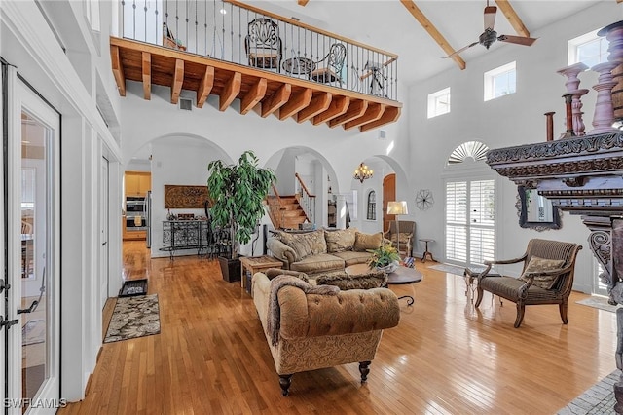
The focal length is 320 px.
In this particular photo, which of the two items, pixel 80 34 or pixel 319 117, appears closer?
pixel 80 34

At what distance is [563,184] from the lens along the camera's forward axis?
1.16 metres

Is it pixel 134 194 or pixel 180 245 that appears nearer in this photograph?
pixel 180 245

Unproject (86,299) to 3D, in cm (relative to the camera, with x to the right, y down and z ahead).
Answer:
(-173, 71, 242)

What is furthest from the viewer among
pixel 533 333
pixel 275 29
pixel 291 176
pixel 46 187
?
pixel 291 176

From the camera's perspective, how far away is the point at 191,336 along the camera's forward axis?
11.3ft

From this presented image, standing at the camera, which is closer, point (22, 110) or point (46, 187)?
point (22, 110)

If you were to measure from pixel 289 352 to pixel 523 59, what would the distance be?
6.73m

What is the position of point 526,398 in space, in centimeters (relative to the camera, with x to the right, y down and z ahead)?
(160, 143, 235)

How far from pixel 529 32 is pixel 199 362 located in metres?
7.47

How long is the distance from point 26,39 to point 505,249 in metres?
7.23

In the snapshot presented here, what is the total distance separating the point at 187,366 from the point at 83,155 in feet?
6.43

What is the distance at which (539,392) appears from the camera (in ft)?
7.97

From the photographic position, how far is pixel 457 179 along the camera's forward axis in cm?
718

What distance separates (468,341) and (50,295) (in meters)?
3.74

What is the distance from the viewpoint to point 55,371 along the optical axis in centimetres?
222

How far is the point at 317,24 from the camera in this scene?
7465 millimetres

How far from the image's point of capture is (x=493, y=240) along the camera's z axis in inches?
255

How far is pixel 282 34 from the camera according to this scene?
306 inches

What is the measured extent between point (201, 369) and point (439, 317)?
9.58 ft

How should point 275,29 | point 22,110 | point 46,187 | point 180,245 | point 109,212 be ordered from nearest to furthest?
1. point 22,110
2. point 46,187
3. point 109,212
4. point 275,29
5. point 180,245

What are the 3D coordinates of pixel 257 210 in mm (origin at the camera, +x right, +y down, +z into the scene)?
(-989, 62, 5770)

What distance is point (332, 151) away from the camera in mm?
7281
